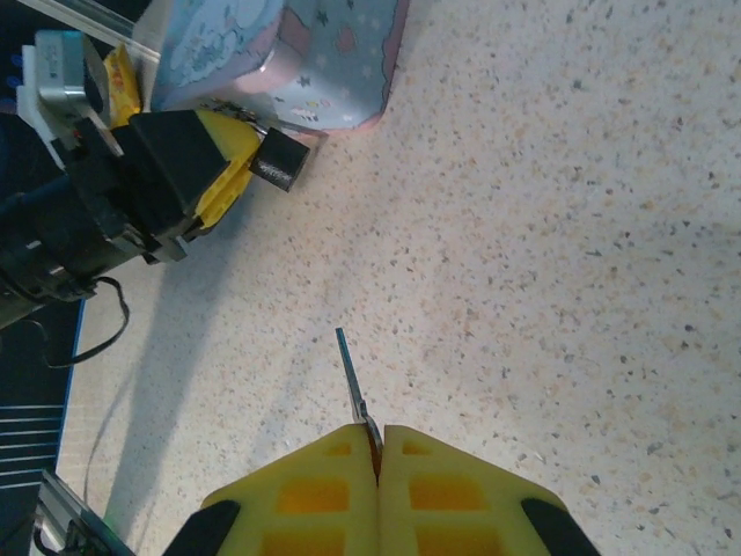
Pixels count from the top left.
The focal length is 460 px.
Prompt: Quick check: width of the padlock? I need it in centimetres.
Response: 2.9

